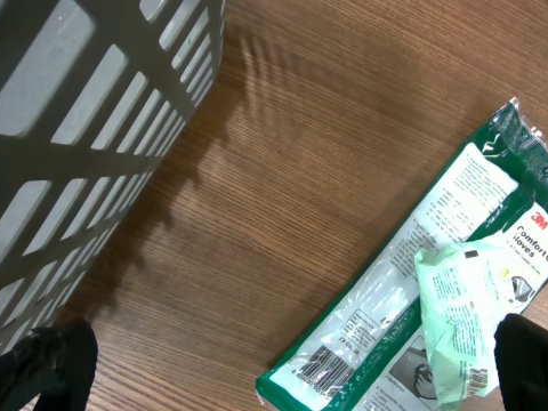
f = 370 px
Operator: what is distance of the surface at [313, 301] to the camera
Robot: That's 0.291m.
Operator: How far from the camera would you say the surface at [460, 392] is?
Robot: The surface at [460, 392] sits about 0.256m away.
Operator: Camera-to-surface at [214, 204] range?
Robot: Roughly 0.284m from the viewpoint.
